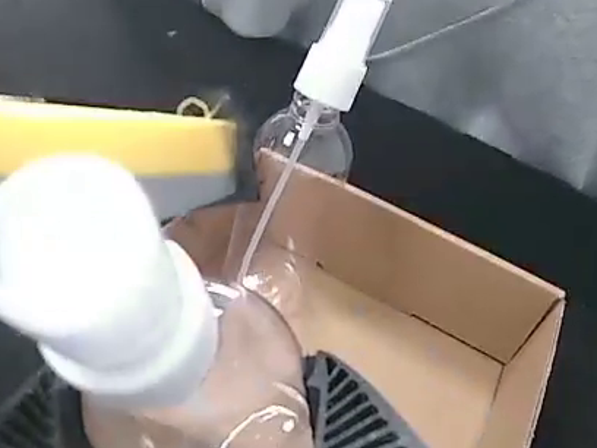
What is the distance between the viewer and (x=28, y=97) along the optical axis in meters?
0.37

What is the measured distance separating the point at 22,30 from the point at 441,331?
0.31m

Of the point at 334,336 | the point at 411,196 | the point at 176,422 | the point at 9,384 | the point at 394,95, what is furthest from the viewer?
the point at 394,95

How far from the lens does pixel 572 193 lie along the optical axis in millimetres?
425

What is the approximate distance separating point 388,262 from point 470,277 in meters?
0.04

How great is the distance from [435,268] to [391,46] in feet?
0.65

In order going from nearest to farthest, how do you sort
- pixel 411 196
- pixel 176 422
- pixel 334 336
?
pixel 176 422
pixel 334 336
pixel 411 196

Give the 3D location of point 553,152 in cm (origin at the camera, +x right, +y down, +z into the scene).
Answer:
(15.4, -4.2, 42.8)

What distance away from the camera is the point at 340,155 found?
0.869 feet

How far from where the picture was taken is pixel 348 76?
0.802 feet

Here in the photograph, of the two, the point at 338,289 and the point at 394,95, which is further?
the point at 394,95

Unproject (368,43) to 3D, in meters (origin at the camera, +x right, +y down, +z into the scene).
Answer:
(0.024, -0.065, 0.247)

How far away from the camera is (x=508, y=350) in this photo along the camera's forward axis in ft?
1.02

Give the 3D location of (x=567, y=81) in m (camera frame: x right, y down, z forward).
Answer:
(0.151, -0.081, 0.403)

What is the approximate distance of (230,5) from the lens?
476 millimetres

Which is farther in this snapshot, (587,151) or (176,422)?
(587,151)

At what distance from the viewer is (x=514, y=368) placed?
0.30m

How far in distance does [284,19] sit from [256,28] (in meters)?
0.02

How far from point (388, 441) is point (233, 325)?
0.113 ft

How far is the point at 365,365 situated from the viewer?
0.29m

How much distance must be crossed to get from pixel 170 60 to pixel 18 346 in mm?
227

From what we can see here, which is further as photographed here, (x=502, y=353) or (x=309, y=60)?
(x=502, y=353)

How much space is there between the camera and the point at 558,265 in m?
0.37
